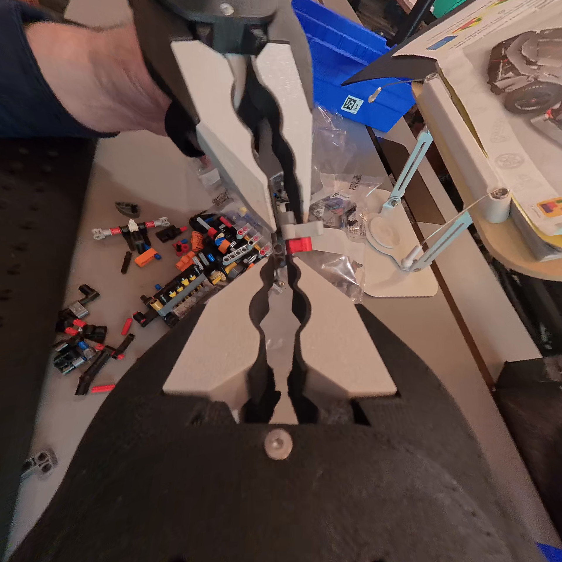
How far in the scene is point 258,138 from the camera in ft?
0.54

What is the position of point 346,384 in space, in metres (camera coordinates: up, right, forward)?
(-0.029, 0.018, 0.065)

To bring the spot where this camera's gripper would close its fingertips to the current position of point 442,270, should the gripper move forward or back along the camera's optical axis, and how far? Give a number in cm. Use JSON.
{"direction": "forward", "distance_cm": 27.4}

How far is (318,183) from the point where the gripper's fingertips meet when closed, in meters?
0.22

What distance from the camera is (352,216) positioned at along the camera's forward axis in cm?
36.5

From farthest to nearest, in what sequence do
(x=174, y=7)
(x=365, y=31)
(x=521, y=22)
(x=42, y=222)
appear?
(x=365, y=31) → (x=521, y=22) → (x=42, y=222) → (x=174, y=7)

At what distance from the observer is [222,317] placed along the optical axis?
0.09 m

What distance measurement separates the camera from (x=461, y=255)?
469 millimetres

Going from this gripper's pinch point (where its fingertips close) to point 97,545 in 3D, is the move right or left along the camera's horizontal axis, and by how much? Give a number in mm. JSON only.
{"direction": "left", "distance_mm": 29}

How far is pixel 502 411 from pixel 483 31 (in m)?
0.50

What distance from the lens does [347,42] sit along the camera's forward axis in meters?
0.57

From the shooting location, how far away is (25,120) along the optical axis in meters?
0.22

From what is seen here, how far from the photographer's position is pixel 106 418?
5.7 centimetres

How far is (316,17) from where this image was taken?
534 millimetres

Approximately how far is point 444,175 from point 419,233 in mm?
1479

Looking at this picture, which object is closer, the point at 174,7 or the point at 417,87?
the point at 174,7

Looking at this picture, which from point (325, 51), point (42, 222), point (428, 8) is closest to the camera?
point (42, 222)

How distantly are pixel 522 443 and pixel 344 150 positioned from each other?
21.11 inches

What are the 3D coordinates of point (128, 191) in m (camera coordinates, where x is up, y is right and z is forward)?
(0.105, -0.180, 0.278)

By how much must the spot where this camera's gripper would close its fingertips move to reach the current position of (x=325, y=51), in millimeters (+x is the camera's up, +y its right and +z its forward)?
(400, 80, 274)

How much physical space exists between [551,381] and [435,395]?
383 mm

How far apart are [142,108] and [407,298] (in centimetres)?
39.0

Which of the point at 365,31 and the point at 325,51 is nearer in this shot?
the point at 325,51

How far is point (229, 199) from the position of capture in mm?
247

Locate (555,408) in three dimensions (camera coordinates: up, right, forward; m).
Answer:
(-0.152, 0.327, 0.281)

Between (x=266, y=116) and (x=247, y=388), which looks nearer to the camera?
(x=247, y=388)

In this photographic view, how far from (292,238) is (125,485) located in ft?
0.37
